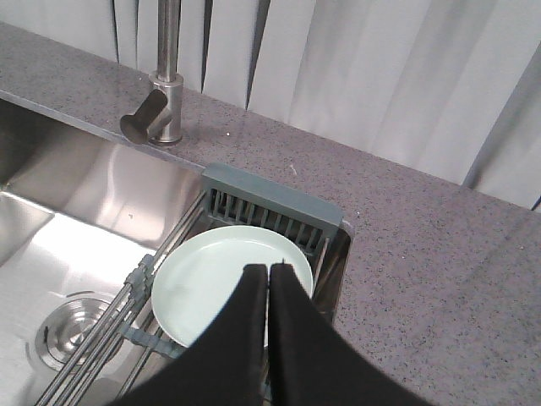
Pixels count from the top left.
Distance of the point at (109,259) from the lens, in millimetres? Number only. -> 662
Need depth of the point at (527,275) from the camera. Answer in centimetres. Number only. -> 52.5
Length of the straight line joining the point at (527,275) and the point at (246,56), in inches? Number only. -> 18.8
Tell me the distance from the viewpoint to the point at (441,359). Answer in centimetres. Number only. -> 41.3
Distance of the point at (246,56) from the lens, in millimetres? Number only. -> 629
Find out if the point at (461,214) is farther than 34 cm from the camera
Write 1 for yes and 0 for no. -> 1
